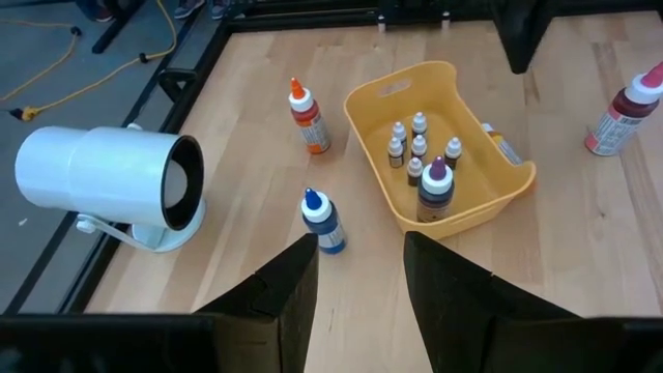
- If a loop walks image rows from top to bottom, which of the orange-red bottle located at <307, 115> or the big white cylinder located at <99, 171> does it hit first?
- the orange-red bottle
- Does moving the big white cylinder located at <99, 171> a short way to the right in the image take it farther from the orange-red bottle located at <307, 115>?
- no
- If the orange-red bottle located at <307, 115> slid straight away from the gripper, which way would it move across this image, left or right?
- left
